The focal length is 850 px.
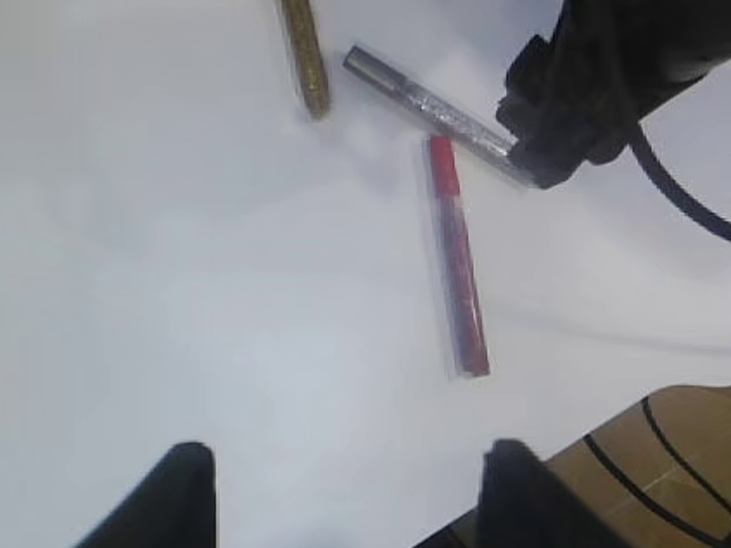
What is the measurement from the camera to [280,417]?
1.399 ft

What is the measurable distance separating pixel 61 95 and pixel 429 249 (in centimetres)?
20.2

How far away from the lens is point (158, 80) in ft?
1.380

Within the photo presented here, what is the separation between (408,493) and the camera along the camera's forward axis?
44.5 cm

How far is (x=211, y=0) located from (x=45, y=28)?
8.2cm

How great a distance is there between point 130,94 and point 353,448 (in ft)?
0.690

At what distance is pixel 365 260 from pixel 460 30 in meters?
0.141

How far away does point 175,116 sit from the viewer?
1.384ft

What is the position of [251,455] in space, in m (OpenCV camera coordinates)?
(-0.057, 0.090, 0.421)

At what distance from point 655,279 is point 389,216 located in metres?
0.166

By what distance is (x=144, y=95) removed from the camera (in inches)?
16.45

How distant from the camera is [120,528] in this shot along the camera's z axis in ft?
0.299

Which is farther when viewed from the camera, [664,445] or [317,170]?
[664,445]

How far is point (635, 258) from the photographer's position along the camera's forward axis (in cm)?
49.8

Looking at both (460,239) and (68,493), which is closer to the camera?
(68,493)

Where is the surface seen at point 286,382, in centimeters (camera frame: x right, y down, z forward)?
(-4.0, 5.5, 42.9)

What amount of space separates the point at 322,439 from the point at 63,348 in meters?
0.135

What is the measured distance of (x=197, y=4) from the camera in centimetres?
43.0

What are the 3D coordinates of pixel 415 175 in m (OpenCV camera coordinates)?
(0.027, -0.053, 0.459)

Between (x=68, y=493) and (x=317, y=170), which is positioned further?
(x=317, y=170)

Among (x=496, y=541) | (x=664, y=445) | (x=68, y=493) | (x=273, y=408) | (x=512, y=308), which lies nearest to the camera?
(x=496, y=541)

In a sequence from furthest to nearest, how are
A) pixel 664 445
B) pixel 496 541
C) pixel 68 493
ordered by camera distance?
pixel 664 445, pixel 68 493, pixel 496 541

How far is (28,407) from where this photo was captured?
39.0 centimetres
